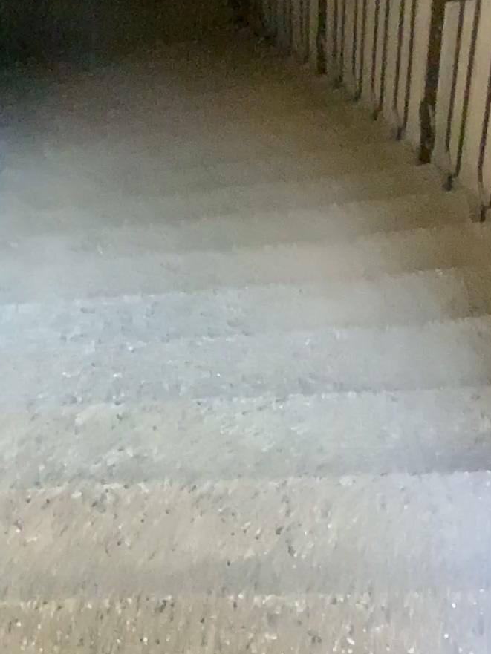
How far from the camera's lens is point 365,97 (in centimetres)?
486

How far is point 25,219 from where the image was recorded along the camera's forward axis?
12.3 ft

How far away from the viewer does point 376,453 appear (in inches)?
85.7

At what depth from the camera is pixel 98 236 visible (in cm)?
355

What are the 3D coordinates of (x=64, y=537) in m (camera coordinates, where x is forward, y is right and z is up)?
(1.96, -0.30, -0.35)

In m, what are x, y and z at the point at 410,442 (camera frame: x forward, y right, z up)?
(2.21, 0.31, -0.21)

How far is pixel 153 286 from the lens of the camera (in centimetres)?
309

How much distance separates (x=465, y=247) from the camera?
3.25 m

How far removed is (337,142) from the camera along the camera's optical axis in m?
4.54

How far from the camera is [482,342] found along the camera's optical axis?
8.65 ft

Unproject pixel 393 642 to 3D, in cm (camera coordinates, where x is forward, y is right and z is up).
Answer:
(162, 20, -43)

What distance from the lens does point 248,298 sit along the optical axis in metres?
2.98
